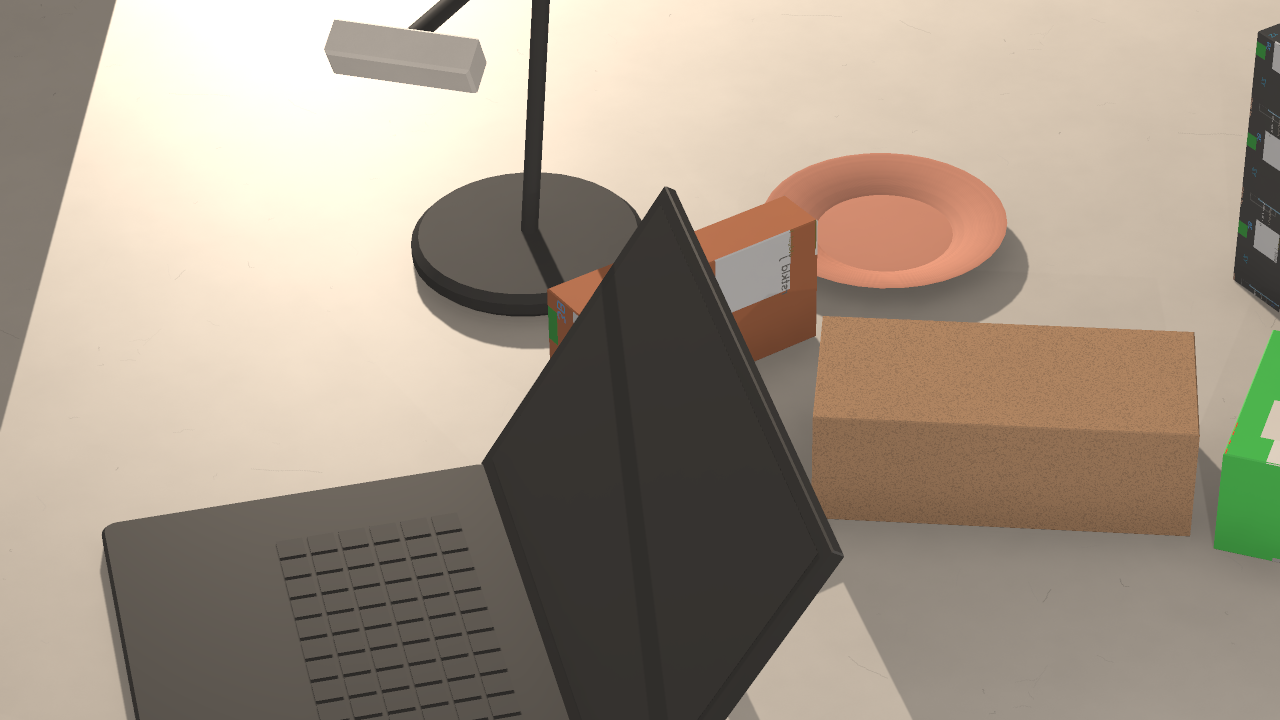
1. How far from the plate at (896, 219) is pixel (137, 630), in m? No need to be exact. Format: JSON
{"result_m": 0.6}
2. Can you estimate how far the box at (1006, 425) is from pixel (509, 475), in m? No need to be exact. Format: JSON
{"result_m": 0.3}
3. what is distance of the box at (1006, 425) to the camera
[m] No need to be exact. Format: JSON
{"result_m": 2.1}
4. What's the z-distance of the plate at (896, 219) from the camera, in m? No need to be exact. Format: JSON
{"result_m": 2.4}
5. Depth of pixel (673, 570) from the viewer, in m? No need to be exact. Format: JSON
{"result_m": 1.9}
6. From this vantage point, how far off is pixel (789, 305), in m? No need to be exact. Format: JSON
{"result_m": 2.2}
